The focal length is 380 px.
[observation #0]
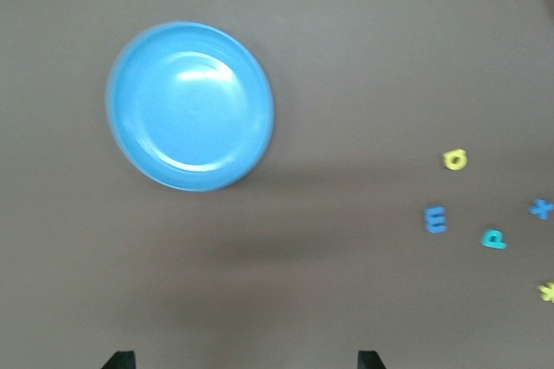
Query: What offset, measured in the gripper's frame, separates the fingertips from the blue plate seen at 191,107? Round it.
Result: Left by 9 cm, up by 17 cm and forward by 32 cm
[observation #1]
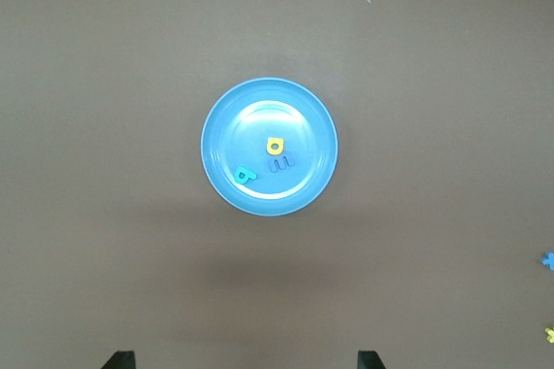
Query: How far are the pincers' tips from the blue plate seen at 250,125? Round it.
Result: 44 cm
